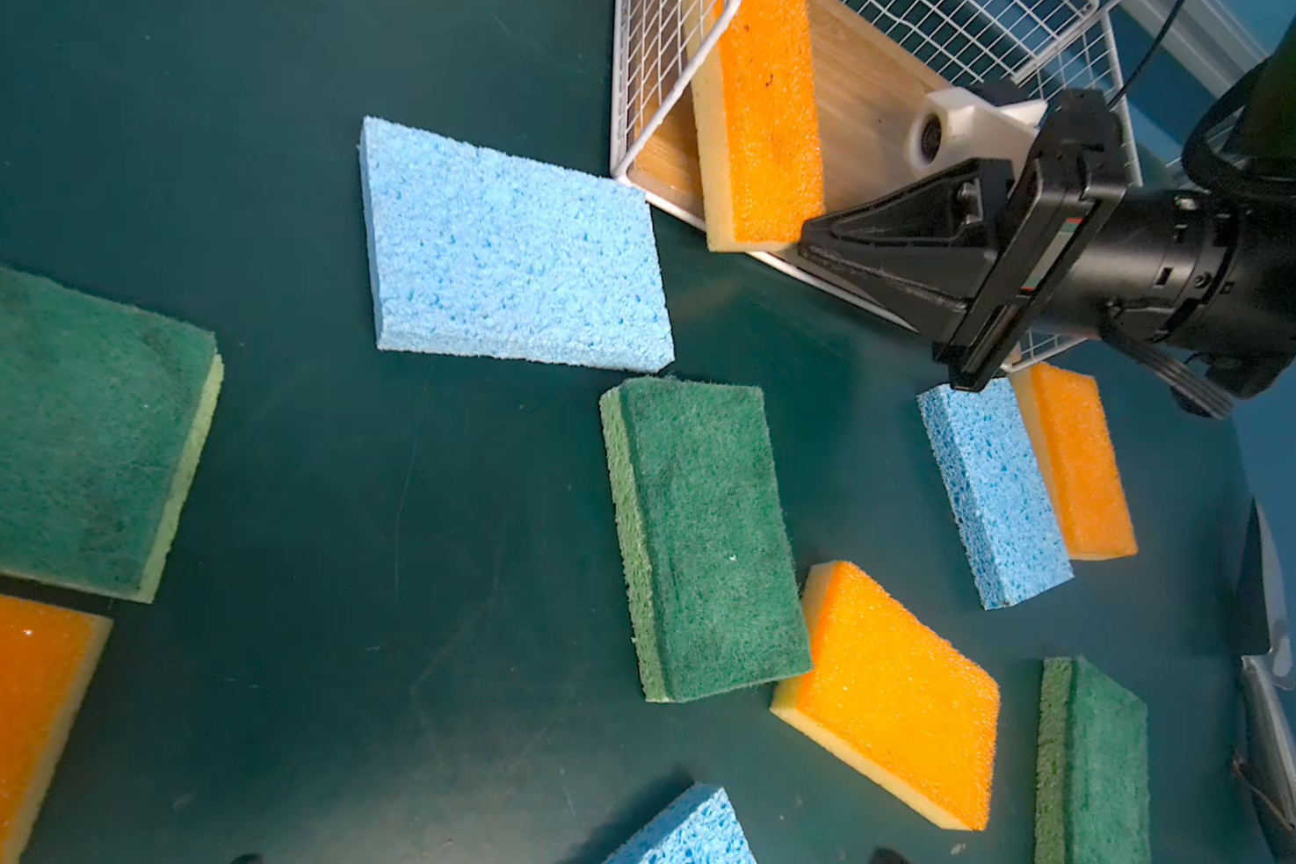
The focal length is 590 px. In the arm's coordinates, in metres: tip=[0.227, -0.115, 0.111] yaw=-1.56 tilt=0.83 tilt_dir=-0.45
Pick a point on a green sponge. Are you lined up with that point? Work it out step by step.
Green sponge: pixel (708, 559)
Spot straight below the gripper: (426, 767)
Offset right in the image ≈ 0.097 m
Offset up in the image ≈ 0.065 m
Image right, in the arm's axes = (cos(yaw), sin(yaw)) = (cos(-1.56), sin(-1.56)) = (0.011, -1.000)
Image up, in the arm's axes = (-sin(yaw), cos(yaw)) = (1.000, 0.011)
Move = offset right * image right + offset up * image up = 0.097 * (0.011, -1.000) + 0.065 * (1.000, 0.011) = (0.066, -0.096) m
Goal = tip + move = (0.227, -0.115) + (0.066, -0.096) = (0.293, -0.211) m
Length of the move = sqrt(0.066^2 + (-0.096)^2) = 0.116 m
Lined up (within 0.02 m)? 0.116 >= 0.02, so no
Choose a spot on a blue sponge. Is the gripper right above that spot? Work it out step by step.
Blue sponge: pixel (515, 255)
Spot straight below the gripper: (426, 767)
Offset right in the image ≈ 0.019 m
Offset up in the image ≈ 0.166 m
Image right, in the arm's axes = (cos(yaw), sin(yaw)) = (cos(-1.56), sin(-1.56)) = (0.011, -1.000)
Image up, in the arm's axes = (-sin(yaw), cos(yaw)) = (1.000, 0.011)
Move = offset right * image right + offset up * image up = 0.019 * (0.011, -1.000) + 0.166 * (1.000, 0.011) = (0.166, -0.017) m
Goal = tip + move = (0.227, -0.115) + (0.166, -0.017) = (0.393, -0.132) m
Length of the move = sqrt(0.166^2 + (-0.017)^2) = 0.167 m
Lined up (within 0.02 m)? 0.167 >= 0.02, so no
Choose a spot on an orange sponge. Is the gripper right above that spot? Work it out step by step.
Orange sponge: pixel (889, 701)
Spot straight below the gripper: (426, 767)
Offset right in the image ≈ 0.192 m
Offset up in the image ≈ 0.015 m
Image right, in the arm's axes = (cos(yaw), sin(yaw)) = (cos(-1.56), sin(-1.56)) = (0.011, -1.000)
Image up, in the arm's axes = (-sin(yaw), cos(yaw)) = (1.000, 0.011)
Move = offset right * image right + offset up * image up = 0.192 * (0.011, -1.000) + 0.015 * (1.000, 0.011) = (0.017, -0.192) m
Goal = tip + move = (0.227, -0.115) + (0.017, -0.192) = (0.244, -0.307) m
Length of the move = sqrt(0.017^2 + (-0.192)^2) = 0.193 m
Lined up (within 0.02 m)? 0.193 >= 0.02, so no
